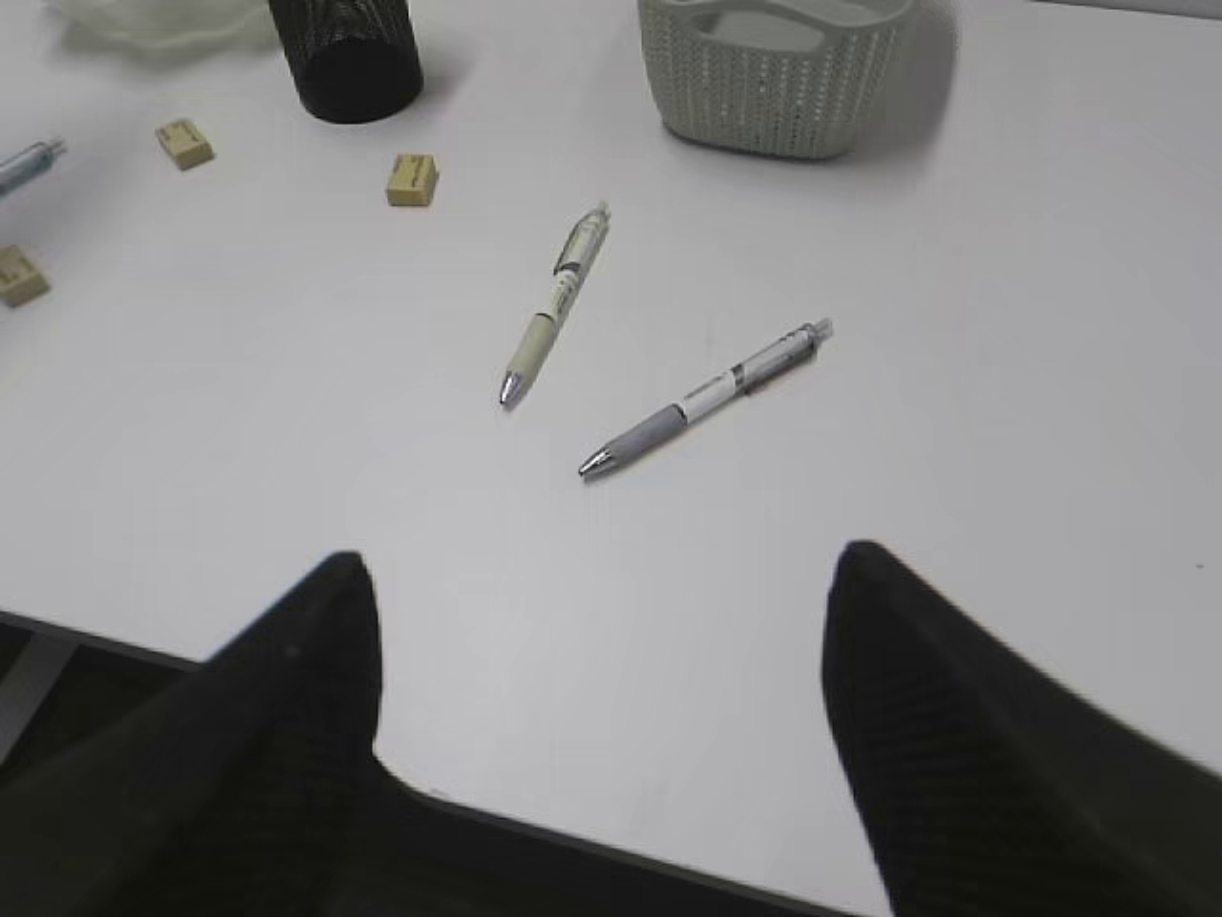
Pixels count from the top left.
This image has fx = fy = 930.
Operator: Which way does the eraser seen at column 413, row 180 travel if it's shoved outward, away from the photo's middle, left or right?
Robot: Left
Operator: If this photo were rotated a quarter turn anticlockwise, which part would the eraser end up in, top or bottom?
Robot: Bottom
